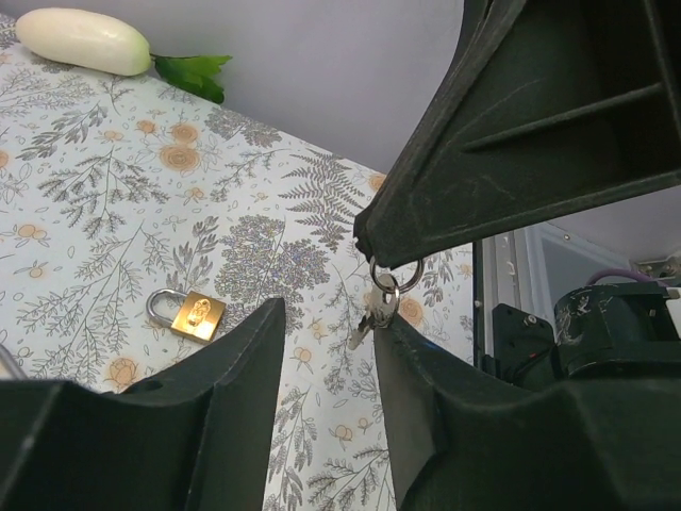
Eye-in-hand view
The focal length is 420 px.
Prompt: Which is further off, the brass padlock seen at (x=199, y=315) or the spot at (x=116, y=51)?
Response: Farther: the spot at (x=116, y=51)

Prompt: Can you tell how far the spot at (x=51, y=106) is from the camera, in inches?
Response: It's roughly 16.5 in from the lens.

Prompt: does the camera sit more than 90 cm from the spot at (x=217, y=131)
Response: No

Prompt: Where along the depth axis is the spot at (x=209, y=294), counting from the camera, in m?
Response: It's about 0.351 m away.

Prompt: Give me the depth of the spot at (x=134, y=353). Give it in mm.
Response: Roughly 303 mm.

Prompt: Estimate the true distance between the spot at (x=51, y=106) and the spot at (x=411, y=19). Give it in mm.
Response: That's roughly 379 mm.

